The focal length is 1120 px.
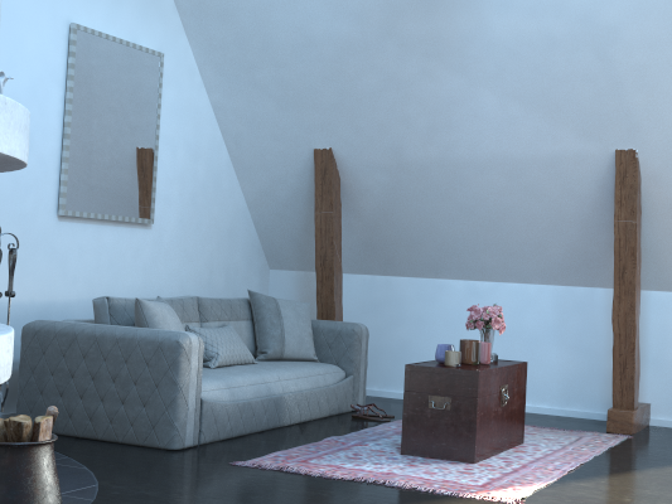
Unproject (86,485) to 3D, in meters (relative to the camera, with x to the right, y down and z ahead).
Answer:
(-1.08, 1.01, 4.91)

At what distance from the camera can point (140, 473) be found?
17.1 ft

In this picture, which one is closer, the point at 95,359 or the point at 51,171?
the point at 95,359

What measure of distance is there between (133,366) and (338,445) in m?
1.23

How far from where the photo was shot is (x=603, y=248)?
7847 millimetres

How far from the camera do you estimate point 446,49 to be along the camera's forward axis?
7.28 meters

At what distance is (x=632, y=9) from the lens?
6618 mm

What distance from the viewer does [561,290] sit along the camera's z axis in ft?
26.9

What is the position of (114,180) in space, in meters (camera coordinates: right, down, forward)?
(-1.44, -0.47, 7.31)

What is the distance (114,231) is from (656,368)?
3.88 metres

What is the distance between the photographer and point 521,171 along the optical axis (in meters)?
7.69

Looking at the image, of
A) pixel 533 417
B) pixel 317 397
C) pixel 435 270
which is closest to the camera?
pixel 317 397

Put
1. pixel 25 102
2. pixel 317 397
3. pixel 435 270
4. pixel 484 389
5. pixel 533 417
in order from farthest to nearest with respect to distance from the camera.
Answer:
1. pixel 435 270
2. pixel 533 417
3. pixel 317 397
4. pixel 25 102
5. pixel 484 389

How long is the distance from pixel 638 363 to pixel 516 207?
137cm

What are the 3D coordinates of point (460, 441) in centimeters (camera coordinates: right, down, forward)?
(66, 101, 595)

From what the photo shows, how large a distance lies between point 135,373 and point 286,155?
9.52 feet

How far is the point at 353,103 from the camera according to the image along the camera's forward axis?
7.86m

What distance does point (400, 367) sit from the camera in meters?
8.74

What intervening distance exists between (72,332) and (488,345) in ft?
7.63

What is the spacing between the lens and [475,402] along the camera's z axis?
5.92 meters

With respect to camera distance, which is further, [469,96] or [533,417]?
[533,417]

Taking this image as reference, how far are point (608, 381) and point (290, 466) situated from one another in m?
3.37

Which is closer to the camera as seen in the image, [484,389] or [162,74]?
[484,389]
